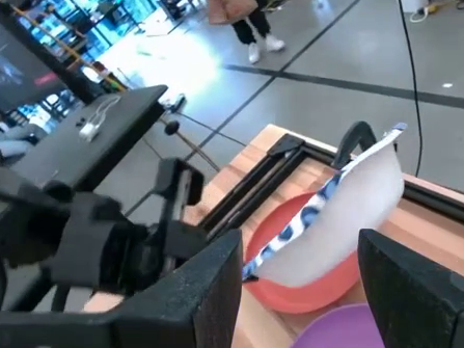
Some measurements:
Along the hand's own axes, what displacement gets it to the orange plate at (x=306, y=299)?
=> 3.4 cm right / 25.2 cm down / 27.7 cm forward
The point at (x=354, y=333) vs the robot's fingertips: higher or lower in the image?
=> Lower
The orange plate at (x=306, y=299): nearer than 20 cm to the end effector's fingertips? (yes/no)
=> No
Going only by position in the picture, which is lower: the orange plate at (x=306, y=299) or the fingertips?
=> The orange plate at (x=306, y=299)
